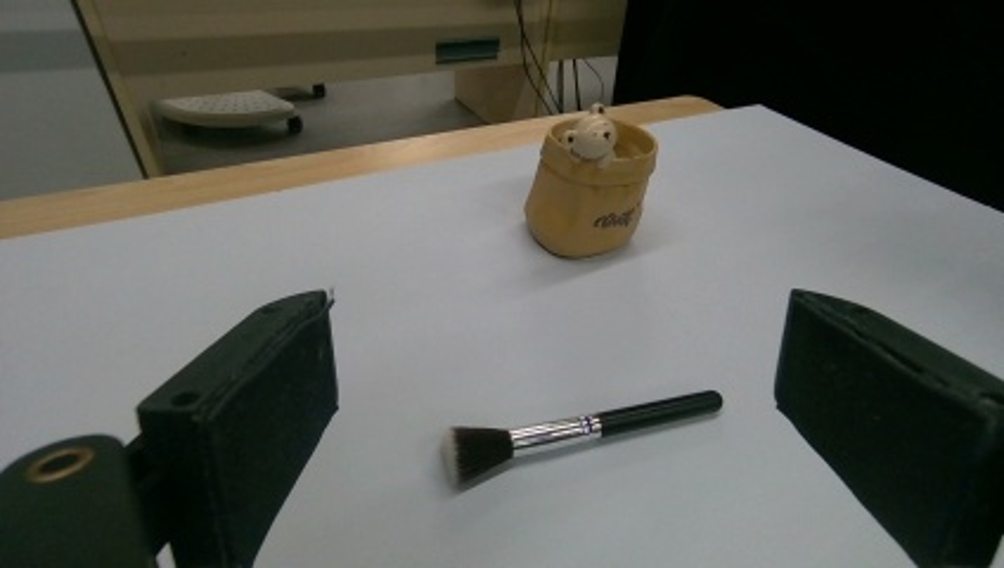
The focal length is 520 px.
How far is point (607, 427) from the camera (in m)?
0.249
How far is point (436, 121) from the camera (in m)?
2.039
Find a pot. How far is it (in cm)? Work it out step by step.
Position in the image: (590, 188)
Edges: (569, 260), (610, 116)
Apparent span = √((610 - 569)² + (260 - 116)²) = 150 px
True span ≈ 10.0 cm
Depth = focal length · true span / apparent span = 520 · 10.0 / 150 = 34.7 cm
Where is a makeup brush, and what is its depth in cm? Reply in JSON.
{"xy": [574, 427], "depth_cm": 24.7}
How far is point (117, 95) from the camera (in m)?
1.152
